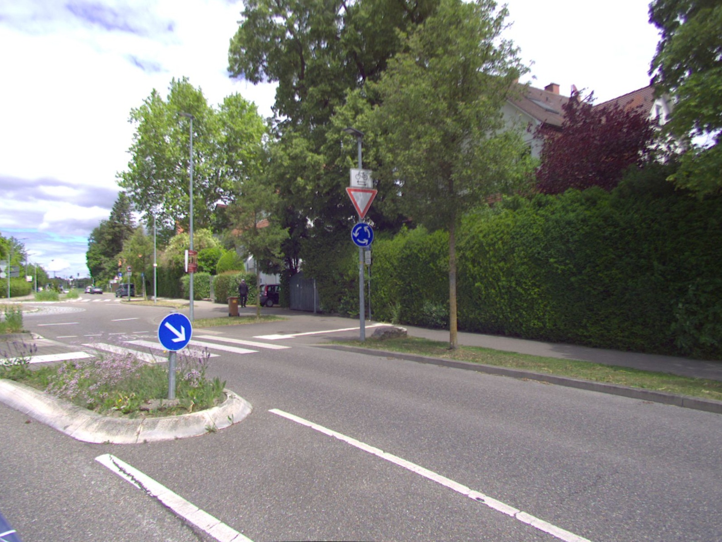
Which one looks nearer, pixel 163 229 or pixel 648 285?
pixel 648 285

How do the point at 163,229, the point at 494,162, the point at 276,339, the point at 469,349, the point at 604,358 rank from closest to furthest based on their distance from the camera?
the point at 494,162 < the point at 604,358 < the point at 469,349 < the point at 276,339 < the point at 163,229

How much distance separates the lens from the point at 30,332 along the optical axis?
13.3m

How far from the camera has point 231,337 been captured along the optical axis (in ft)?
42.0

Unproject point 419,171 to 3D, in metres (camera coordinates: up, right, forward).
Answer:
(2.15, 1.28, 10.10)

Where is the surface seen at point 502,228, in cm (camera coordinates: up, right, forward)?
(119, 403, 1330)

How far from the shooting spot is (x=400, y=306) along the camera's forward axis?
16723 millimetres

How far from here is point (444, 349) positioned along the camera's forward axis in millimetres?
10239

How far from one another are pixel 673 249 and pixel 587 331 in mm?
2518

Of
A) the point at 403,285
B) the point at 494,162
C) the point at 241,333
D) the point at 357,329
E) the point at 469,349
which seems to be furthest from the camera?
the point at 403,285

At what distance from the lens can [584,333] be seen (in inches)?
442

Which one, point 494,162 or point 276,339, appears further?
point 276,339

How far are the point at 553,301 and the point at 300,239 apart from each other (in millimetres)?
12470

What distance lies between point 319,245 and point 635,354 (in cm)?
1371

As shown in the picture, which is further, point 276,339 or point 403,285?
point 403,285

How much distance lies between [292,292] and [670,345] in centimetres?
1796

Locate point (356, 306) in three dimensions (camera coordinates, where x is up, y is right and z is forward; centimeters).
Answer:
(-151, -22, 1946)

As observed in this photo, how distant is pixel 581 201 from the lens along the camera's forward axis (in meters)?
11.9

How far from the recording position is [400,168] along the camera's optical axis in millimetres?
9617

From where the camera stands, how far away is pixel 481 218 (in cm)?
1586

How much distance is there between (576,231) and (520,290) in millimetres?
2073

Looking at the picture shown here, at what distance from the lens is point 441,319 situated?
15026 mm

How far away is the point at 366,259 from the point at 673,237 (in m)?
11.0
